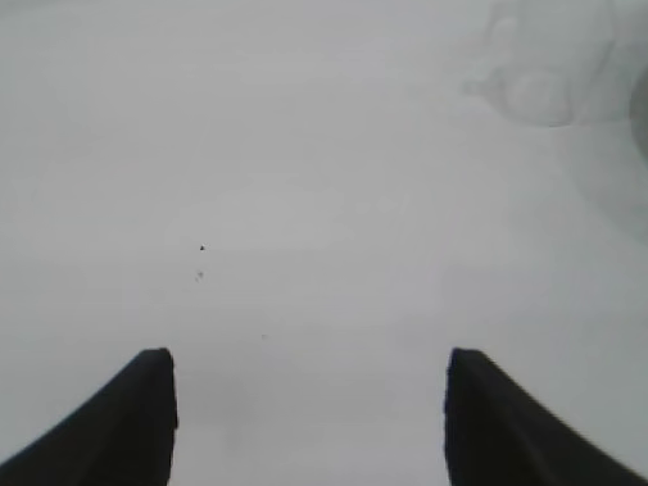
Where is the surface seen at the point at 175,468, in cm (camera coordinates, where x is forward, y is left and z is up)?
(31.1, 7.0, -10.6)

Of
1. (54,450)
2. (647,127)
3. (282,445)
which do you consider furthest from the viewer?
(647,127)

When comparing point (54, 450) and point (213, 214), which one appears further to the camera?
point (213, 214)

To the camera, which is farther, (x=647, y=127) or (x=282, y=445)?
(x=647, y=127)

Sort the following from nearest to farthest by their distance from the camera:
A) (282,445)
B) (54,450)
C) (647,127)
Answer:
(54,450) < (282,445) < (647,127)

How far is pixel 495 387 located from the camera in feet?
0.342

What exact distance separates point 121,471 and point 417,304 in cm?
28.3

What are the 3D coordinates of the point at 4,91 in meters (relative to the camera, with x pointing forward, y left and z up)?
(0.458, 0.221, 0.105)

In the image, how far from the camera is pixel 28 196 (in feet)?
1.330

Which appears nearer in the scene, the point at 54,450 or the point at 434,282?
the point at 54,450

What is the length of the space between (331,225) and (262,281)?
0.056m

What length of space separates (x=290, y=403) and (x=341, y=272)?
0.268 ft

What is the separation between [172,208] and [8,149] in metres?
0.122

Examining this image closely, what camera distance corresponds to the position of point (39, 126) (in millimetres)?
439

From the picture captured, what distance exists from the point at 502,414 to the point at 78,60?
45.8 centimetres

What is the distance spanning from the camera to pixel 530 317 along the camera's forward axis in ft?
1.178

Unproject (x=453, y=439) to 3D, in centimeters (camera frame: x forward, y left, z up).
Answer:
(11.7, -2.3, -3.5)

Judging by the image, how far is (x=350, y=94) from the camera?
0.460 meters

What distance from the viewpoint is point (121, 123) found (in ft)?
1.446

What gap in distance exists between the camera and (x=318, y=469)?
12.26 inches

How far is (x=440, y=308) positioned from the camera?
1.186ft

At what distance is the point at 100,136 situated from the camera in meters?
0.434
